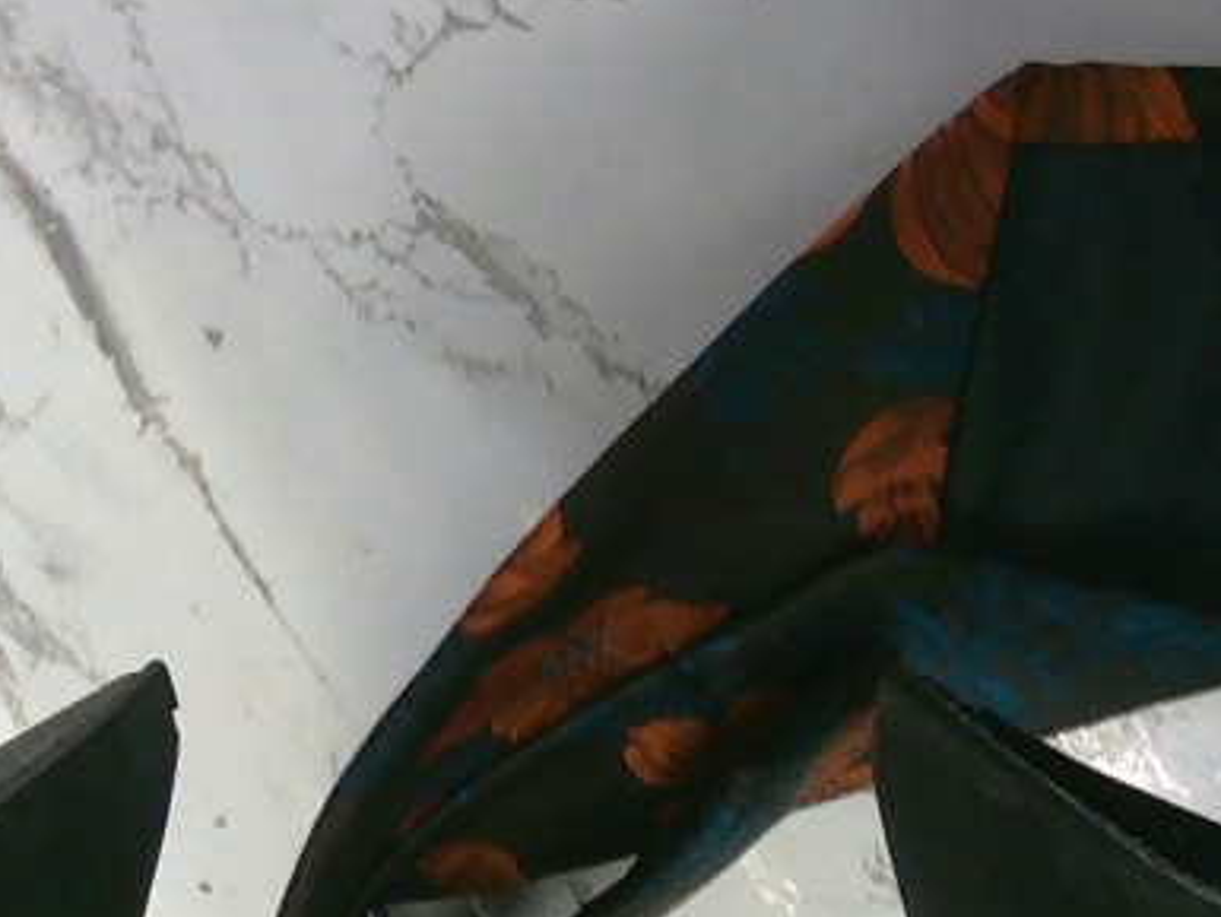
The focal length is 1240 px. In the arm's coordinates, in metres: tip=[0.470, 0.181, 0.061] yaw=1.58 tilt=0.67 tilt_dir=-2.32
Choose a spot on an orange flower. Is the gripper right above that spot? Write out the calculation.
Orange flower: pixel (537, 563)
Spot straight below the gripper: (631, 595)
Error right in the picture: about -0.013 m
Error up in the picture: about 0.003 m
Picture right, in the arm's axes = (cos(yaw), sin(yaw)) = (cos(1.58), sin(1.58)) = (-0.009, 1.000)
Picture up, in the arm's axes = (-sin(yaw), cos(yaw)) = (-1.000, -0.009)
Move = error right * picture right + error up * picture up = -0.013 * (-0.009, 1.000) + 0.003 * (-1.000, -0.009) = (-0.003, -0.013) m
Goal = tip + move = (0.470, 0.181) + (-0.003, -0.013) = (0.467, 0.168) m
Length of the move = sqrt((-0.003)^2 + (-0.013)^2) = 0.013 m
Lined up (within 0.02 m)? 0.013 < 0.02, so yes
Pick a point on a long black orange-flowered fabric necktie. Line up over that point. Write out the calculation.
Long black orange-flowered fabric necktie: pixel (1108, 420)
Spot straight below the gripper: (631, 595)
Error right in the picture: about 0.055 m
Error up in the picture: about 0.032 m
Picture right, in the arm's axes = (cos(yaw), sin(yaw)) = (cos(1.58), sin(1.58)) = (-0.009, 1.000)
Picture up, in the arm's axes = (-sin(yaw), cos(yaw)) = (-1.000, -0.009)
Move = error right * picture right + error up * picture up = 0.055 * (-0.009, 1.000) + 0.032 * (-1.000, -0.009) = (-0.032, 0.055) m
Goal = tip + move = (0.470, 0.181) + (-0.032, 0.055) = (0.438, 0.236) m
Length of the move = sqrt((-0.032)^2 + 0.055^2) = 0.064 m
Already lined up (within 0.02 m)? 0.064 >= 0.02, so no
